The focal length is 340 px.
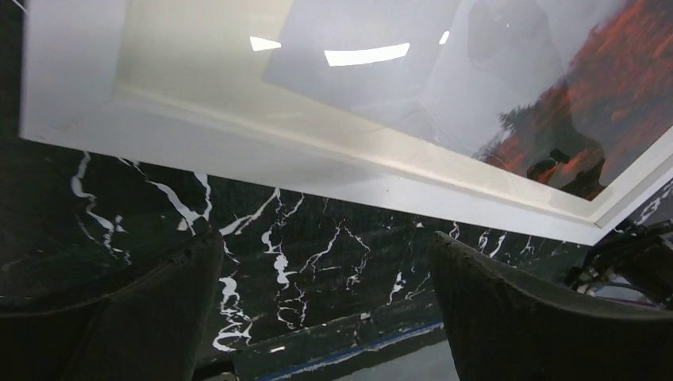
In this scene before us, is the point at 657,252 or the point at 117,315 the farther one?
the point at 657,252

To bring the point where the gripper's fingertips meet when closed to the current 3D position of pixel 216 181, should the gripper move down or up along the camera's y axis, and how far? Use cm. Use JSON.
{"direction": "up", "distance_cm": 2.3}

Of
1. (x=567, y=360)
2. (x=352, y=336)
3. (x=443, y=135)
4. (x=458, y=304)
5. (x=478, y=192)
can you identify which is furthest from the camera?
(x=352, y=336)

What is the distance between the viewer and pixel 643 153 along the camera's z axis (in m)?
0.276

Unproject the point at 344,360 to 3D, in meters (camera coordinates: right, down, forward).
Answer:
(0.015, 0.168, 0.345)

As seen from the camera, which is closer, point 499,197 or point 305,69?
point 305,69

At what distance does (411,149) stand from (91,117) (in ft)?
0.464

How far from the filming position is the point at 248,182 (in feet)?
0.536

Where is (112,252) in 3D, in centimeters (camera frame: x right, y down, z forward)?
(-10.4, 2.8, 16.2)

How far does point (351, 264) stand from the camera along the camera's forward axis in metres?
0.238

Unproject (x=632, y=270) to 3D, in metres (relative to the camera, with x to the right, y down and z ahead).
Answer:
(0.375, 0.095, 0.419)

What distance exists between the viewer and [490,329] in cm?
9.1

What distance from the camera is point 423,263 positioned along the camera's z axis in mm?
272

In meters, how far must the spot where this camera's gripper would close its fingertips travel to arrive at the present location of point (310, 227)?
0.050

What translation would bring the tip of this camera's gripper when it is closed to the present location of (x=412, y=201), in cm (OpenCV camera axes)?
(5.2, -1.3, 5.9)

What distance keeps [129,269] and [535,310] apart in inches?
4.03

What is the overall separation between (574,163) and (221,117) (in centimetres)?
24.6

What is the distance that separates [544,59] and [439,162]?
72 mm

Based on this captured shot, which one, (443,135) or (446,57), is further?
(443,135)

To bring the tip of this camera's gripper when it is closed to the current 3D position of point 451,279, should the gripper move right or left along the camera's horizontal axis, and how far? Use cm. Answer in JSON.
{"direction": "right", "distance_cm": 4.5}

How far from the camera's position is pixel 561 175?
249mm

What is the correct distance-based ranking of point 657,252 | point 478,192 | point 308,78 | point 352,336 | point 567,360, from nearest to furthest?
point 567,360 < point 308,78 < point 478,192 < point 352,336 < point 657,252

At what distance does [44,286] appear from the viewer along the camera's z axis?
0.526 feet

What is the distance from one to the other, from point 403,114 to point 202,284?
0.115 meters

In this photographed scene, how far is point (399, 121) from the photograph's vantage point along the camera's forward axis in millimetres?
166

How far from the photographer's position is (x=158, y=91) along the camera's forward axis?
123 millimetres

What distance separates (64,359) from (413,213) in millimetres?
187
